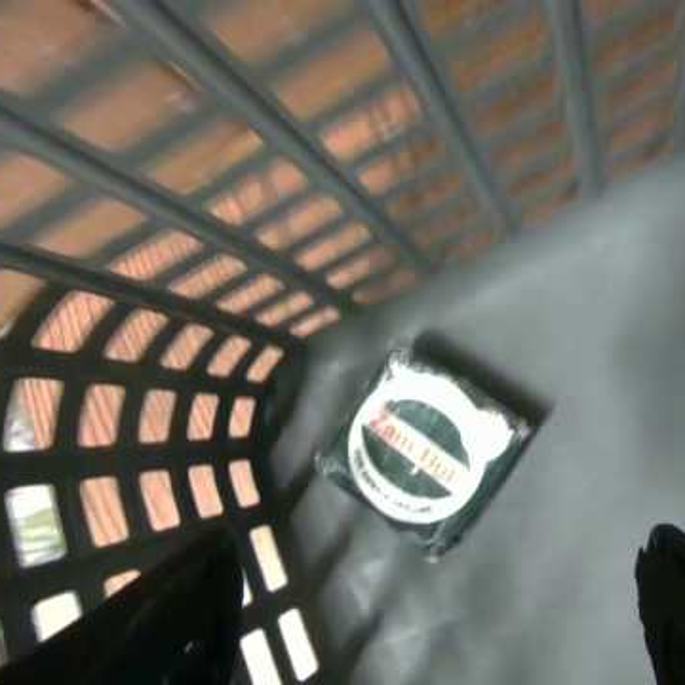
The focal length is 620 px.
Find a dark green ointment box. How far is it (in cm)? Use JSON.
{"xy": [419, 455], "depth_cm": 24.2}
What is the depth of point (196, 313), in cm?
20.9
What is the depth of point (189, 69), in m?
0.119
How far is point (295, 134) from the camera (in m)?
0.149
